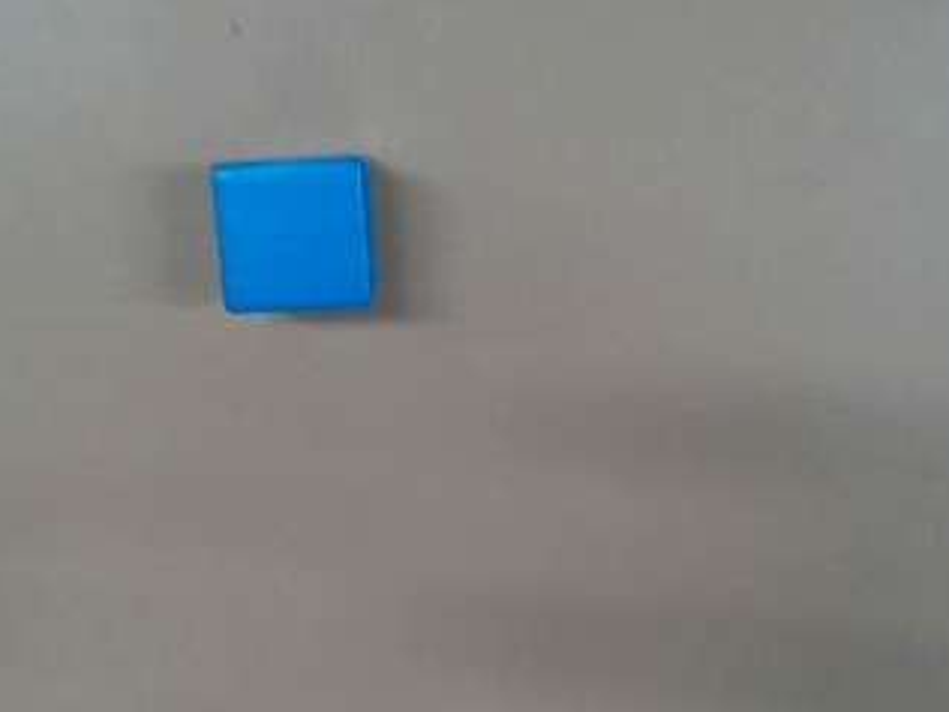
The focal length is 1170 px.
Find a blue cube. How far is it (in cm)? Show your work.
Position in the image: (295, 235)
Edges: (217, 241), (375, 232)
Apparent span = sqrt((375 - 217)^2 + (241 - 232)^2) = 158 px
Actual span ≈ 5.2 cm
Distance = focal length * actual span / apparent span = 1170 * 5.2 / 158 = 38.5 cm
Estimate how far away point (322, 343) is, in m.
0.44
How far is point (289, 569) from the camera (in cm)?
47.1
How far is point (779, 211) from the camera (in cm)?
43.0
